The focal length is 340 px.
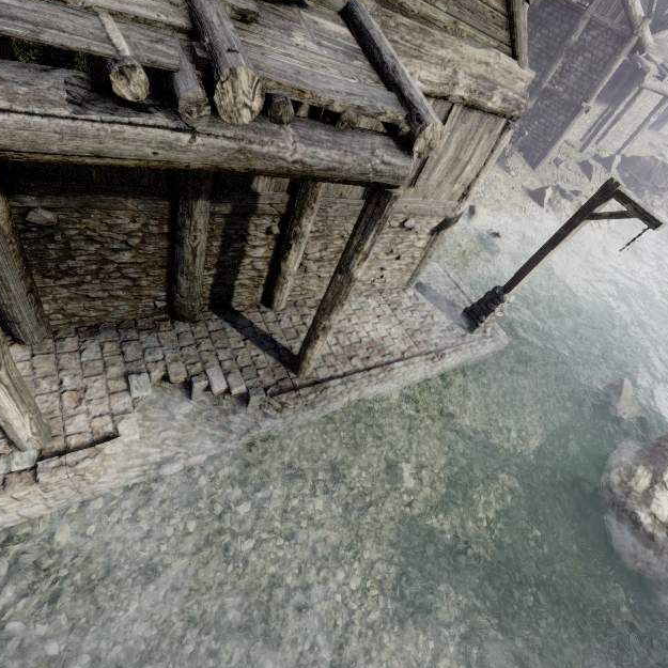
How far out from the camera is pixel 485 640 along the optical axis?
6.77 m

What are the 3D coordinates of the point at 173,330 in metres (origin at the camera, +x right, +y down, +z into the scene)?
(-3.40, -0.07, 7.25)

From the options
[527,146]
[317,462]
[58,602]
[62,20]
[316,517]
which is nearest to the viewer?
[62,20]

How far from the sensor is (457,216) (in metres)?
9.41

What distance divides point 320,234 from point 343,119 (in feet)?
13.5

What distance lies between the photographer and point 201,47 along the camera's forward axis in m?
2.76

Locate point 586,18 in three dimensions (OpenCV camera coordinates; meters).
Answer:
(11.90, -14.87, 16.28)

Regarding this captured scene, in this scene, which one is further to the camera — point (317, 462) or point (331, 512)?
point (317, 462)

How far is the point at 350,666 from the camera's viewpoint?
5879 mm

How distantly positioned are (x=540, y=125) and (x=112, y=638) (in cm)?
2610

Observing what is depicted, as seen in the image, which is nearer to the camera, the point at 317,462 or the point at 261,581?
the point at 261,581

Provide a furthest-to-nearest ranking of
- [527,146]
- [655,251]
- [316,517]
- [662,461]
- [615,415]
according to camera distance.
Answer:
[655,251], [527,146], [615,415], [662,461], [316,517]

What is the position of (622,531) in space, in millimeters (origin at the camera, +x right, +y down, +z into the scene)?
(7145, 4899, 8440)

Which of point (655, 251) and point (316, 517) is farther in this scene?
point (655, 251)

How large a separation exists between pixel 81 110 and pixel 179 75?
29.5 inches

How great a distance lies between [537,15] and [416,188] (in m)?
17.3

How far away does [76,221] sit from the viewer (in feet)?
16.8

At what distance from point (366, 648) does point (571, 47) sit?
25.3m

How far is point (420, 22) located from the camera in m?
5.24

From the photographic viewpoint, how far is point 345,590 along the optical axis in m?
6.51

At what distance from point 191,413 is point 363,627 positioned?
5.26 m

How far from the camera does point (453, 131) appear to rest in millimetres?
7101

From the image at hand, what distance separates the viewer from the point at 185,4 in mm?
2914
